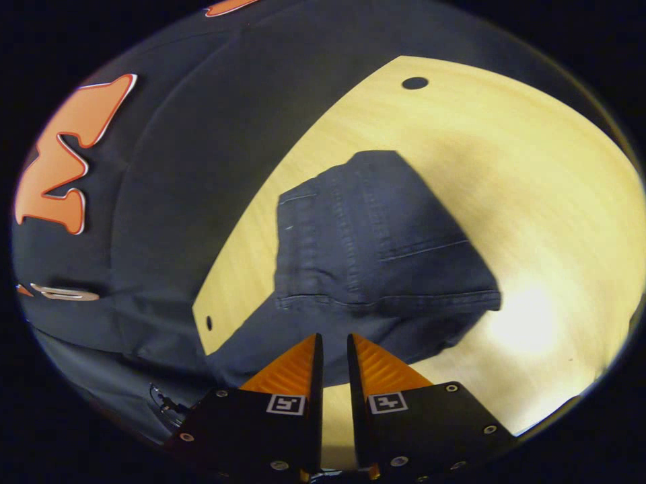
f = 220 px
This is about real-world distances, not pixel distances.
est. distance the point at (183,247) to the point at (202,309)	35.5 cm
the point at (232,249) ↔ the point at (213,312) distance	28.7 cm
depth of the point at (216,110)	32.2 cm
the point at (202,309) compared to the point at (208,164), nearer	the point at (208,164)
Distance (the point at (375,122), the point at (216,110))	33.0 cm
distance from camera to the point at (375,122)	36.6 cm
